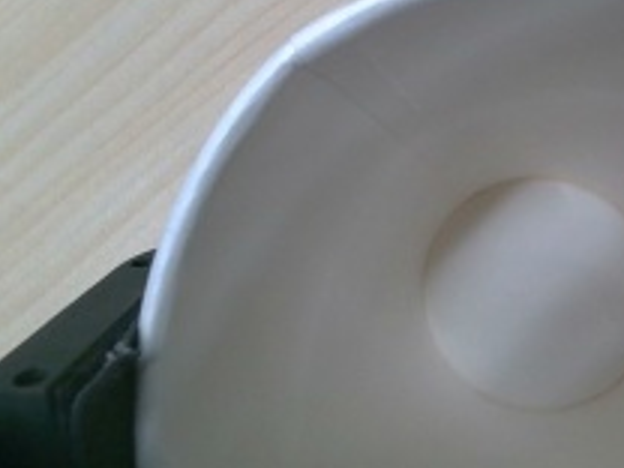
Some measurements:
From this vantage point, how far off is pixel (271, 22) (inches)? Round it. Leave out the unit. 7
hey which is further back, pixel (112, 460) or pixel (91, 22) pixel (91, 22)
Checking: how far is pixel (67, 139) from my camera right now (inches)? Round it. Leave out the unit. 8
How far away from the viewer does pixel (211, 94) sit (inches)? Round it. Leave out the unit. 7
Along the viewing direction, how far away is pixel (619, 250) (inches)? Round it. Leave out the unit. 6
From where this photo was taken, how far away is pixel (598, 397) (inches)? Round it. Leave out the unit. 6
